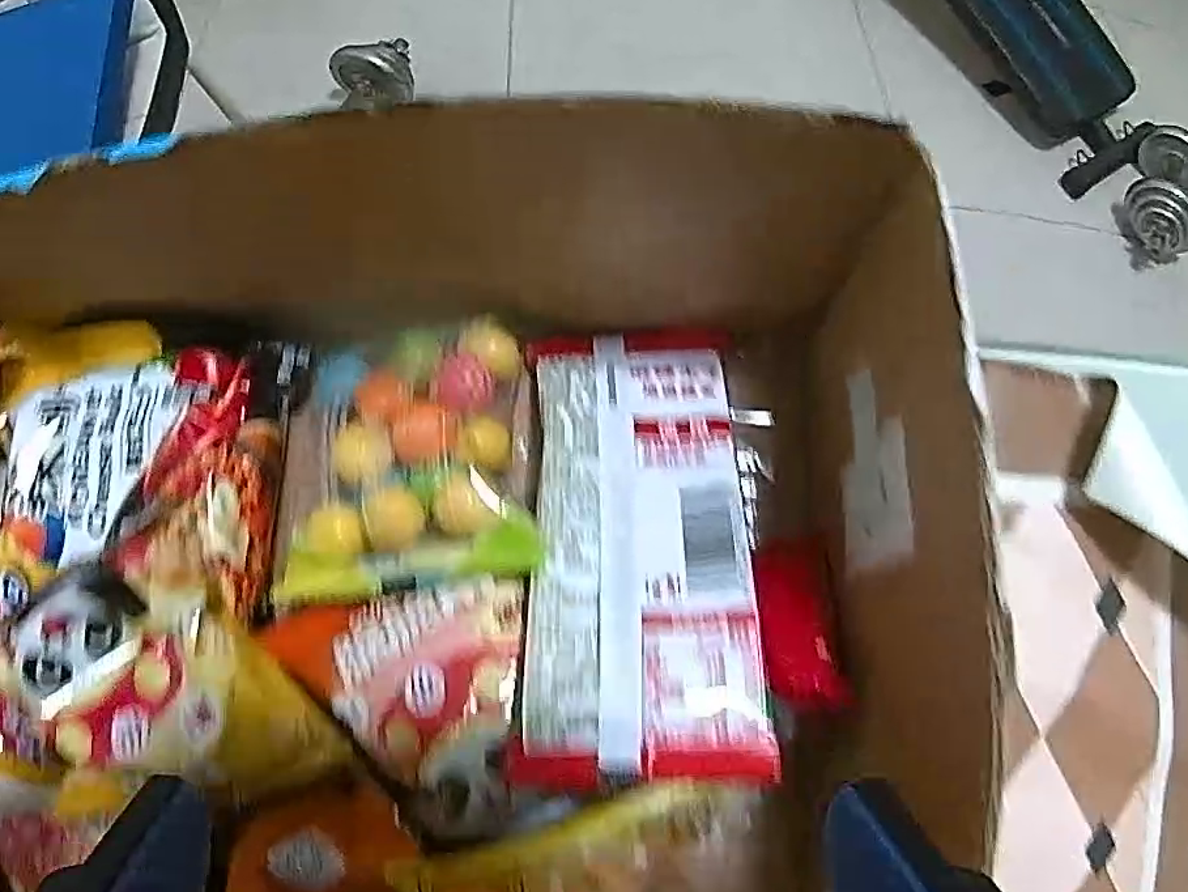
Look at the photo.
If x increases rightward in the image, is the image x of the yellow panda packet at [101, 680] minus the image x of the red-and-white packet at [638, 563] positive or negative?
negative
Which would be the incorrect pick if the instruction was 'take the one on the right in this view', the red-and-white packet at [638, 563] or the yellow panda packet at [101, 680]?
the yellow panda packet
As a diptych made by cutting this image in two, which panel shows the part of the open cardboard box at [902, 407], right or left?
right
